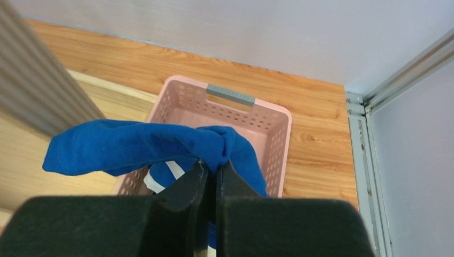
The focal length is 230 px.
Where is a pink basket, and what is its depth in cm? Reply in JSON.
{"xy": [183, 107], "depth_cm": 42.7}
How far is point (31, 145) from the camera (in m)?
0.363
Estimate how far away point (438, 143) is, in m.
0.385
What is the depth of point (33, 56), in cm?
13.2
